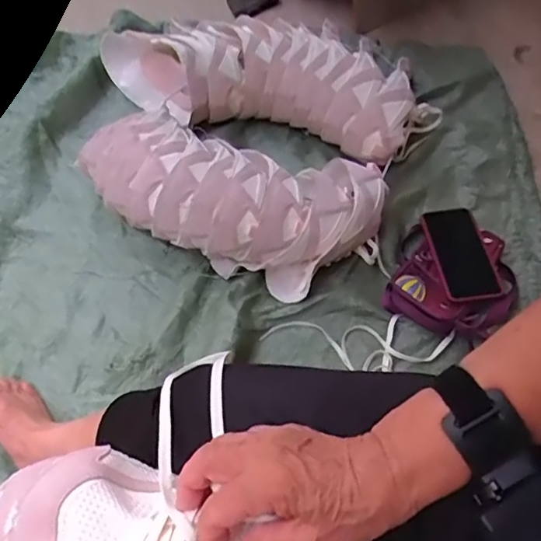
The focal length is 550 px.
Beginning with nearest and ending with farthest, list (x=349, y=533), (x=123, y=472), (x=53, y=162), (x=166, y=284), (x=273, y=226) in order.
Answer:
1. (x=349, y=533)
2. (x=123, y=472)
3. (x=273, y=226)
4. (x=166, y=284)
5. (x=53, y=162)

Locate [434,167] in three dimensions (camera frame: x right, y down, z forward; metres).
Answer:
(0.297, -0.186, 0.996)

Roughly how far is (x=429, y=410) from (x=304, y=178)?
1.858ft

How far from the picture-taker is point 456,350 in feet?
2.602

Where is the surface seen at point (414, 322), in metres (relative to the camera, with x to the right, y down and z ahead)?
(0.209, 0.076, 0.799)

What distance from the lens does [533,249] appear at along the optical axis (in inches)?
34.15

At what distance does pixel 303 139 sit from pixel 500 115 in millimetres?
401

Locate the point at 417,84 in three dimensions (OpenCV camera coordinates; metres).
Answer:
(0.268, -0.340, 1.008)

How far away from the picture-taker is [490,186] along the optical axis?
0.938 m

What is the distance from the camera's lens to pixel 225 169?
2.525 ft

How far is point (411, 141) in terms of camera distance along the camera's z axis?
0.975 metres

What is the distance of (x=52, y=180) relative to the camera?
36.64 inches

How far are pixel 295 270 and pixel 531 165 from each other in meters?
0.455

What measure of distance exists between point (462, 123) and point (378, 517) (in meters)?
0.832

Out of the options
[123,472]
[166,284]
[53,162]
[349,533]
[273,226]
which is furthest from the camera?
[53,162]

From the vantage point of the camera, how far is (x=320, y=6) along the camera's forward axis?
45.48 inches

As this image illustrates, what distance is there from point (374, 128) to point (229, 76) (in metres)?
0.254

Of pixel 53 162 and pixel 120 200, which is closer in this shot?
pixel 120 200

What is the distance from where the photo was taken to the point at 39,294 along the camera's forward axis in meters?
0.839

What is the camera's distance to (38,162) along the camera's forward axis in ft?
3.044

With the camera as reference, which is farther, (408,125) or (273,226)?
(408,125)

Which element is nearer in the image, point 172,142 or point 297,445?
point 297,445

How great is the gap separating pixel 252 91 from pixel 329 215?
0.287m
